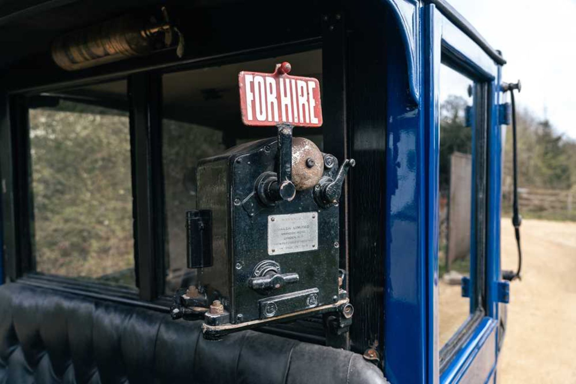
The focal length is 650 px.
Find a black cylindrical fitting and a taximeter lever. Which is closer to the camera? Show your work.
Black cylindrical fitting: pixel (199, 238), depth ≈ 88.3 cm
Taximeter lever: pixel (282, 174), depth ≈ 79.5 cm
Depths: 79.5 < 88.3
Closer to the camera: taximeter lever
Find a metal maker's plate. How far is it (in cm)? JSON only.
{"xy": [292, 233], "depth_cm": 85.0}
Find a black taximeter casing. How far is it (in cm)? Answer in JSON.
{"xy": [253, 233], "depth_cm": 82.4}
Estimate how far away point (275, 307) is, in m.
0.828
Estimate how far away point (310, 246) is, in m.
0.864
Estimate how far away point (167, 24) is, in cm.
109.8
